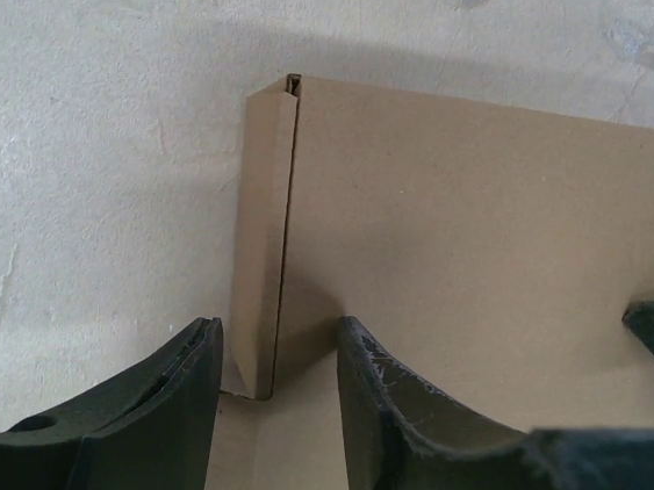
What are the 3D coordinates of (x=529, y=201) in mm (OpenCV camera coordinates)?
(66, -14, 166)

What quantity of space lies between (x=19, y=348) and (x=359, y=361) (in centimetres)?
13.1

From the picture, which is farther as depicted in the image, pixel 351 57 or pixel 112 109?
pixel 351 57

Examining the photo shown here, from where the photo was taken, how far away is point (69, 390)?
0.177 m

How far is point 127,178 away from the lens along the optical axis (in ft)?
0.556

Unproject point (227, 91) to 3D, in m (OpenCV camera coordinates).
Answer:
(-0.036, -0.055, 0.175)

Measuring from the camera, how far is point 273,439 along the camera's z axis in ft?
0.490

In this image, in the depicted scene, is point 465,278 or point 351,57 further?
point 351,57

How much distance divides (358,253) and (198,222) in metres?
0.066

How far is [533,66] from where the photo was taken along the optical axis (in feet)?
0.709

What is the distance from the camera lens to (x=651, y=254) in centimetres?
19.1

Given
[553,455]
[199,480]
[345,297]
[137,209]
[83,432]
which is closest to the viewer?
[553,455]

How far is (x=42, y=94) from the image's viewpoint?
6.13 inches

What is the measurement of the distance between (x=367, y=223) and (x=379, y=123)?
0.029m

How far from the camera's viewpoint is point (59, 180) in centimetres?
16.2

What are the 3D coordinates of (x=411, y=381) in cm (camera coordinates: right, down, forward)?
(1.6, 2.6, 9.5)

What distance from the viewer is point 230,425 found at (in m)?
0.148

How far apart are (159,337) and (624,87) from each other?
232 millimetres

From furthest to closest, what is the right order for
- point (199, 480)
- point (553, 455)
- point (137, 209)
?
1. point (137, 209)
2. point (199, 480)
3. point (553, 455)

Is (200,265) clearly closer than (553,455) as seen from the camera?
No

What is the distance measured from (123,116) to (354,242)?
90 mm

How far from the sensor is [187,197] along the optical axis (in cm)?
17.8
